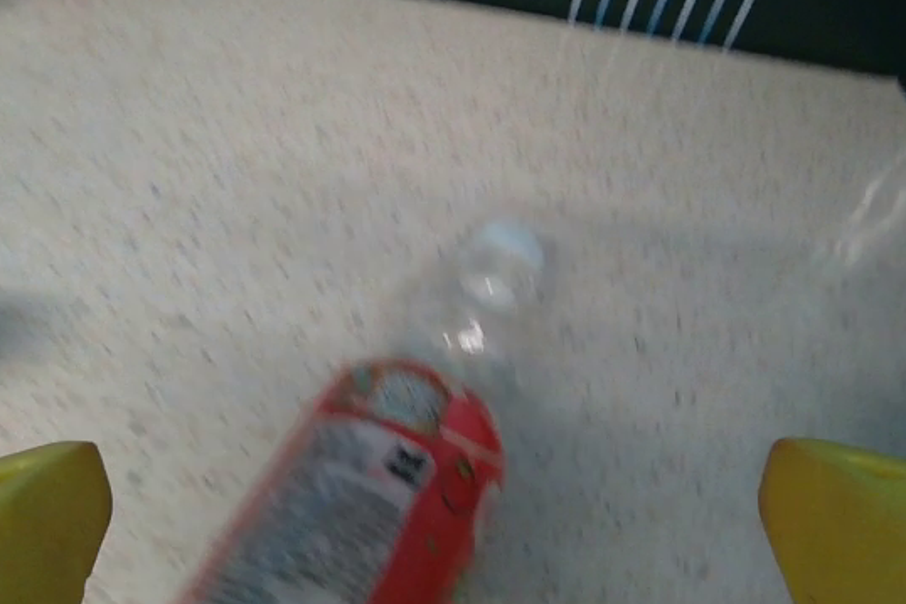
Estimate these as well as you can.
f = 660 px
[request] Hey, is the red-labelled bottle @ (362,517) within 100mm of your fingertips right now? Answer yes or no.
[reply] Yes.
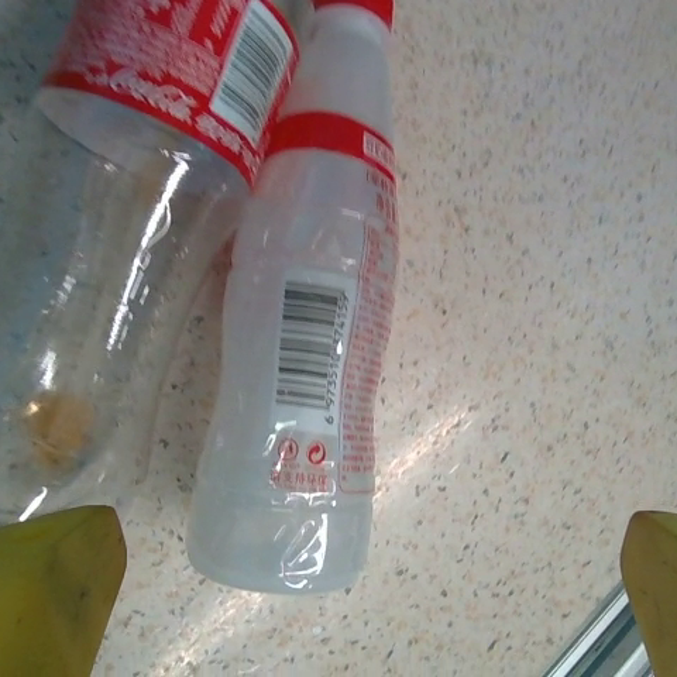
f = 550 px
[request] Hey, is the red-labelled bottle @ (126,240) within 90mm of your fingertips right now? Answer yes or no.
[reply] No.
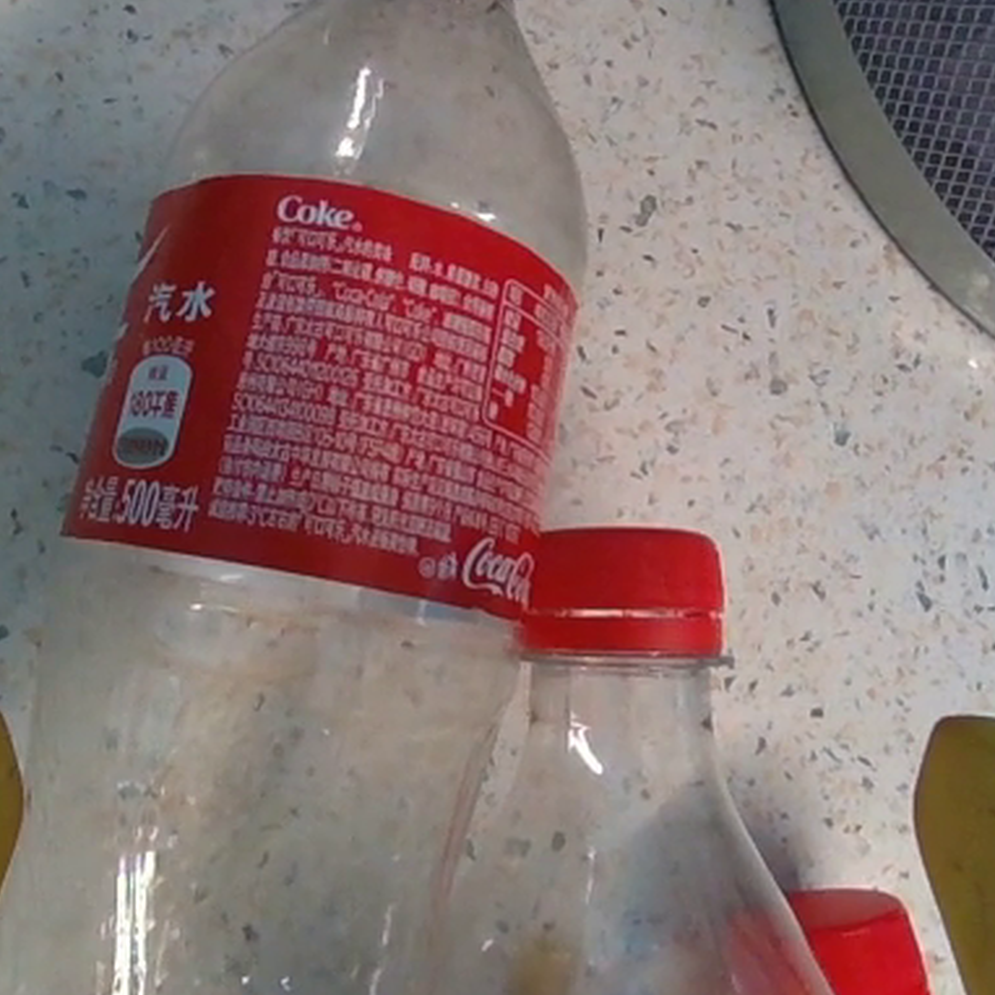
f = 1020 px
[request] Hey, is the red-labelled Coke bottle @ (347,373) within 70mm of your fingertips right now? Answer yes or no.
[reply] Yes.
